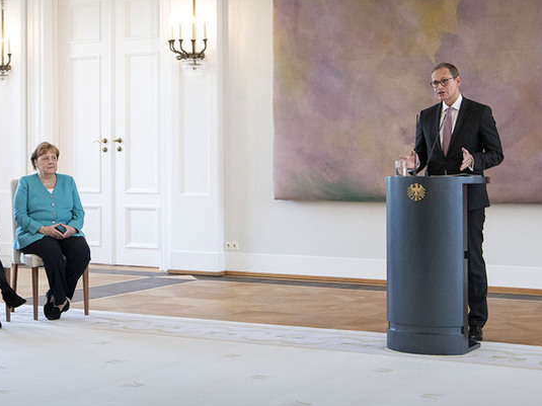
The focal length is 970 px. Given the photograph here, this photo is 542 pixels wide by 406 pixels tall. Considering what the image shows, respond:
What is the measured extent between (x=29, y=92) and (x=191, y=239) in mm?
2242

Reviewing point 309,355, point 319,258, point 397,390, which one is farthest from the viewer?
point 319,258

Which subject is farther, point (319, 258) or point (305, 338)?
point (319, 258)

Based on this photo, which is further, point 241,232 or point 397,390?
point 241,232

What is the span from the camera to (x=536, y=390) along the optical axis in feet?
13.1

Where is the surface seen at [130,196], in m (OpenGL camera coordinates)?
(-1.29, 0.06, -8.89)

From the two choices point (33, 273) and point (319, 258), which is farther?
point (319, 258)

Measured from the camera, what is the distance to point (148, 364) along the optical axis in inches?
175

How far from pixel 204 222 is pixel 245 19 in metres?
1.77

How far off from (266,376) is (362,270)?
366 cm

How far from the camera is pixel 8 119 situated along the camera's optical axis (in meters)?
9.18

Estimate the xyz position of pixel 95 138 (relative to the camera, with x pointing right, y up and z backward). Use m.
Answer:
(-1.65, 0.61, -9.06)

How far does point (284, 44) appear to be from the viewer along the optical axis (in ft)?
26.3

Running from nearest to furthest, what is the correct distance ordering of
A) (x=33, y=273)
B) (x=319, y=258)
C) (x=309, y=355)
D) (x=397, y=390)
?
1. (x=397, y=390)
2. (x=309, y=355)
3. (x=33, y=273)
4. (x=319, y=258)

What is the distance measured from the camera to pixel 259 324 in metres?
5.67

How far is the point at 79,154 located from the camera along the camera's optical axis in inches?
360

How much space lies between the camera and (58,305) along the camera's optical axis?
5765mm

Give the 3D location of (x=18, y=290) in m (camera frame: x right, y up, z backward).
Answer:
(-1.90, -0.66, -7.27)

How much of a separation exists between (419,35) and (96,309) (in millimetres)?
3227

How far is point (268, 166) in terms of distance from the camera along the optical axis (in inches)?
324

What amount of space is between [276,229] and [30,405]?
15.2ft

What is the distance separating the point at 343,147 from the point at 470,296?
9.59 ft

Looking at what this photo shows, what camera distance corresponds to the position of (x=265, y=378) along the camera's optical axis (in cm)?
420
